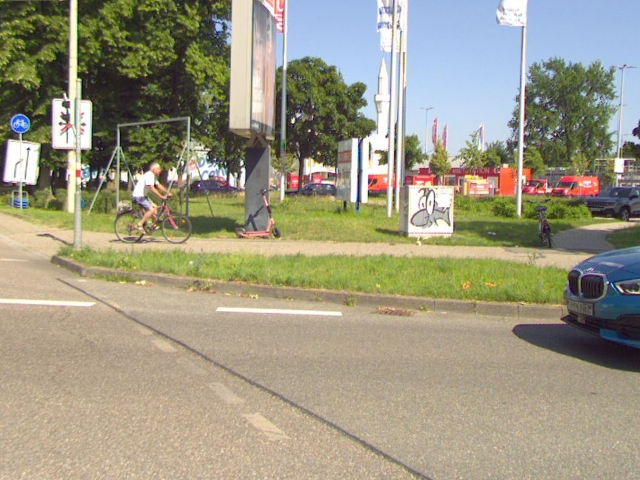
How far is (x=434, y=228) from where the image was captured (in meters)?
16.6

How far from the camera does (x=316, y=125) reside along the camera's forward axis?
3764cm

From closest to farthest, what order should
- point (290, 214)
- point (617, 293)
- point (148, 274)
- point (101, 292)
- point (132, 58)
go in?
point (617, 293) < point (101, 292) < point (148, 274) < point (290, 214) < point (132, 58)

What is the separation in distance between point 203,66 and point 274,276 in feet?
102

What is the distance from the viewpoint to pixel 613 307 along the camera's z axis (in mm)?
6150

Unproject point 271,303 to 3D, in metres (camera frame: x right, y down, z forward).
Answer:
(-0.63, 0.77, 8.61)

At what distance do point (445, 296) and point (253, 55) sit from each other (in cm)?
800

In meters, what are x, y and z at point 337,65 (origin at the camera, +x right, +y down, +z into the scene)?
(0.99, -10.19, 40.32)

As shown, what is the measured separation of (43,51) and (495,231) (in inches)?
1212

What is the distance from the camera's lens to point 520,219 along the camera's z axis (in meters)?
23.4

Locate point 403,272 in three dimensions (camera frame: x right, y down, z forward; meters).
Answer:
(1.20, 0.44, 9.95)

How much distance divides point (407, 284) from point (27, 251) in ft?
27.8

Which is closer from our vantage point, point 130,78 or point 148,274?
point 148,274

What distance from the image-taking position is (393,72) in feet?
68.2

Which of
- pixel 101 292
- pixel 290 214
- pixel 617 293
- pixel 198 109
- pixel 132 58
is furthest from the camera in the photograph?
pixel 198 109

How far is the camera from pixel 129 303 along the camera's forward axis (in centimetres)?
808

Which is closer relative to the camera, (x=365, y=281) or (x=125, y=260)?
(x=365, y=281)

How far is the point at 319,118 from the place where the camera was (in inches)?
1661

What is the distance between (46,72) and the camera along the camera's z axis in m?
41.1

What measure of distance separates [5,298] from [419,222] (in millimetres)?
10594

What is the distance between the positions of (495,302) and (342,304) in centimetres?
190

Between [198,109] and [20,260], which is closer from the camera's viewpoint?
[20,260]

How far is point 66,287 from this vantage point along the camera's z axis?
924 cm
